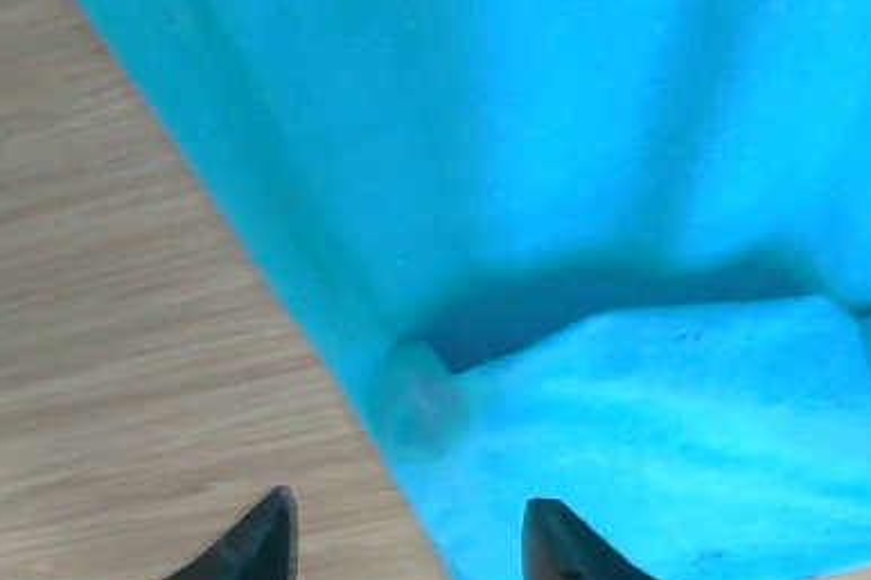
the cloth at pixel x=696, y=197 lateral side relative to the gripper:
right
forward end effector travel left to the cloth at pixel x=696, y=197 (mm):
52
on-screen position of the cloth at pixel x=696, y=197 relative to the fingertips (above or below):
above
